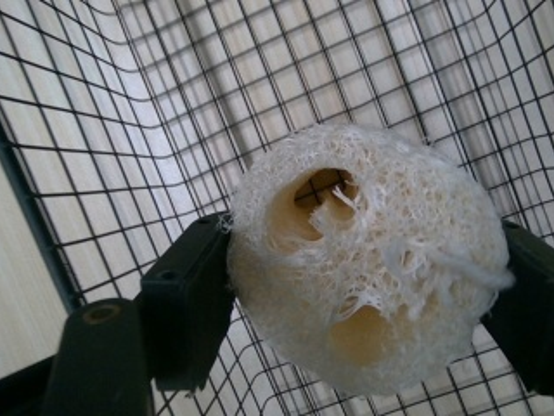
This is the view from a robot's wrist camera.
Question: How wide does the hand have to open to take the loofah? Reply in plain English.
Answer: Probably around 2.1 inches.

